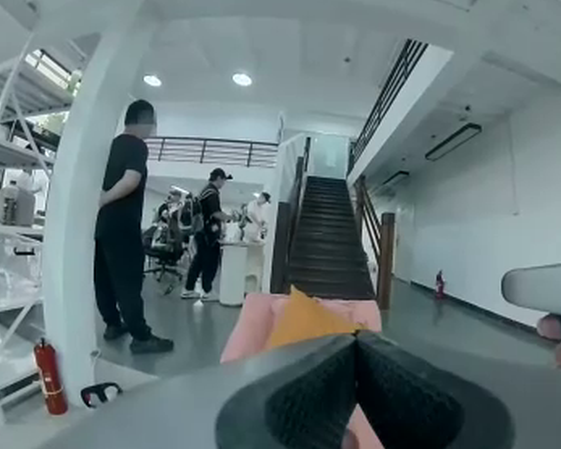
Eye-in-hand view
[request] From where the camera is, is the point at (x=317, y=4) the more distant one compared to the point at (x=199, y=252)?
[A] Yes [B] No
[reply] B
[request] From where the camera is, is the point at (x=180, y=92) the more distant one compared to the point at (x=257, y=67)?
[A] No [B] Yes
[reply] B
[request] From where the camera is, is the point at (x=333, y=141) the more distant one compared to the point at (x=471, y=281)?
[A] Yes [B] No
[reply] A
